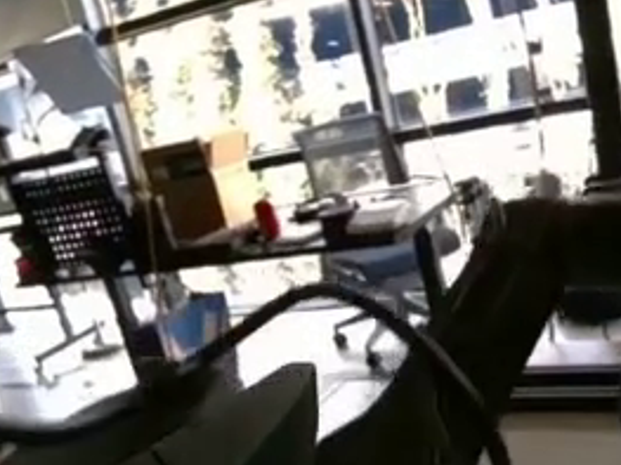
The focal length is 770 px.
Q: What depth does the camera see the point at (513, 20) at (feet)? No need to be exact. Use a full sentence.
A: In this image, the depth of the point at (513, 20) is roughly 11 ft.
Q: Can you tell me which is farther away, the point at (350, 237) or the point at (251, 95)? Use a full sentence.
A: Comparing how far the point at (350, 237) and the point at (251, 95) are from the camera, the farther is the point at (251, 95).
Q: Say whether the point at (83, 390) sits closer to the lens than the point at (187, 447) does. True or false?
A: false
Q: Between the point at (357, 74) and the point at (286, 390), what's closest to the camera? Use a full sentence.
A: Depth-wise, of the point at (357, 74) and the point at (286, 390), the nearer is the point at (286, 390).
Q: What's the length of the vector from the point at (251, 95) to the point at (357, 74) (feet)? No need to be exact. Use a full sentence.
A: The point at (251, 95) and the point at (357, 74) are 2 ft apart.
